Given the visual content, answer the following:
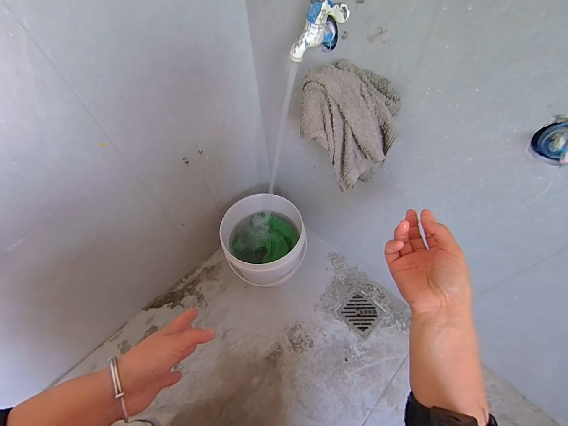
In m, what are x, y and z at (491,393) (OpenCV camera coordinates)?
(0.481, 0.420, 0.580)

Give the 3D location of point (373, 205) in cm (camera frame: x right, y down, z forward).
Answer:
(19.4, -1.6, 53.9)

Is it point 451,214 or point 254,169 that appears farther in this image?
point 254,169

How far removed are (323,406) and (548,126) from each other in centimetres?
64.7

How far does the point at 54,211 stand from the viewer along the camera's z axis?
1.357 feet

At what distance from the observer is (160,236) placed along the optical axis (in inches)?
24.15

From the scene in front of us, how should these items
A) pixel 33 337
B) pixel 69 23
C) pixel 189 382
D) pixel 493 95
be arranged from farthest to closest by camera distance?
pixel 189 382
pixel 33 337
pixel 69 23
pixel 493 95

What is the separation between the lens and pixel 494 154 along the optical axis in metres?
0.315

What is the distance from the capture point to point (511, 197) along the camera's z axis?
332 millimetres

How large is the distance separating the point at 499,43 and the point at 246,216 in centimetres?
60.6

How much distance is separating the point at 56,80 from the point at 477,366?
590 mm

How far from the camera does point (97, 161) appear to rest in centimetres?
42.1

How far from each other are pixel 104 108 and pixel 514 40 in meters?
0.523

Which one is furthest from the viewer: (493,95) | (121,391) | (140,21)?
(140,21)

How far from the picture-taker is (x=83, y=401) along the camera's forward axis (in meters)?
0.226

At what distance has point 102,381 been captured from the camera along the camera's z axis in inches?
9.46

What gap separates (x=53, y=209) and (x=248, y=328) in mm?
503

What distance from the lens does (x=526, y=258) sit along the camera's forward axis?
1.215 feet

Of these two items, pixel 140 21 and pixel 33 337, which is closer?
pixel 140 21

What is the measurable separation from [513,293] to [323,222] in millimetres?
434

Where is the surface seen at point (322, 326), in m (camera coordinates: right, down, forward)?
(0.104, 0.305, 0.669)

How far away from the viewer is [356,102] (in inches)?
13.51

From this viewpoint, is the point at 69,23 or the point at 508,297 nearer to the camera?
the point at 69,23
